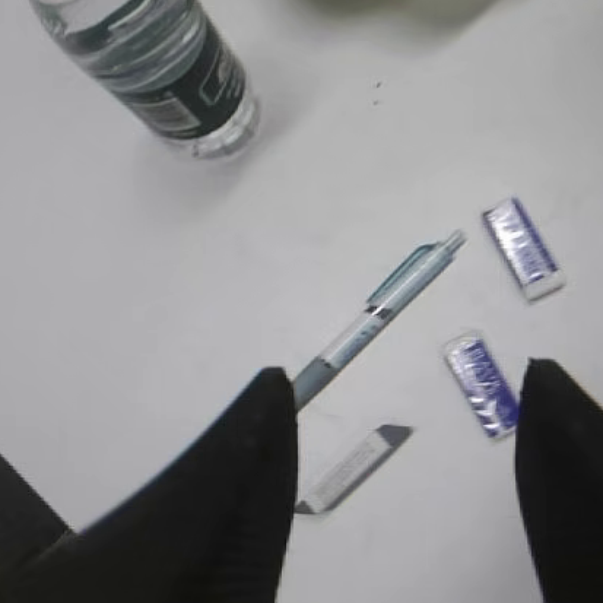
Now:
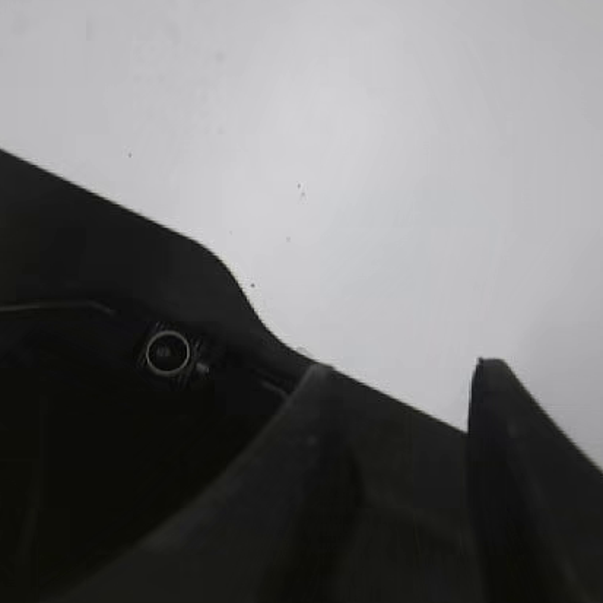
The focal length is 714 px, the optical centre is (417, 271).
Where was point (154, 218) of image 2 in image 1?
out of view
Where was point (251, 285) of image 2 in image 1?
out of view
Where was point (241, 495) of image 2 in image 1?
on the gripper
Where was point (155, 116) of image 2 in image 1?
out of view
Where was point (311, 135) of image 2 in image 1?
out of view
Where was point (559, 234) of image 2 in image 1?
out of view
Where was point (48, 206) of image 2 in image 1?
out of view
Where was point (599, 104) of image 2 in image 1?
out of view
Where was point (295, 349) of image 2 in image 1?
out of view
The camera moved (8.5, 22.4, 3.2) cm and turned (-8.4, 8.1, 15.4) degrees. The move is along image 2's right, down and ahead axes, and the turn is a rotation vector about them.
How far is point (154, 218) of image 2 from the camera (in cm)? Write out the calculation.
Match in image 1: out of view, so can't triangulate
Estimated depth ≈ 30.7 cm
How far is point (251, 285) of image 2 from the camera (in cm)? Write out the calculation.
Match in image 1: out of view, so can't triangulate
Estimated depth ≈ 30.6 cm
